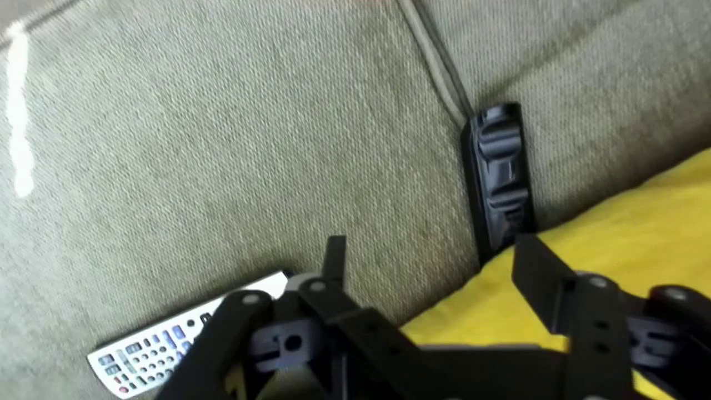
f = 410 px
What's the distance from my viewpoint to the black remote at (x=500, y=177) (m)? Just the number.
0.291
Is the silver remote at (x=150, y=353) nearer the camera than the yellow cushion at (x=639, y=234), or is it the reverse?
yellow cushion
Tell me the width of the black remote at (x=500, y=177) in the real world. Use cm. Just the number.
4.2
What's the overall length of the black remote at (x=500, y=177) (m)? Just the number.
0.103
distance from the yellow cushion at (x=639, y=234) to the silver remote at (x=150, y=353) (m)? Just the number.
0.367
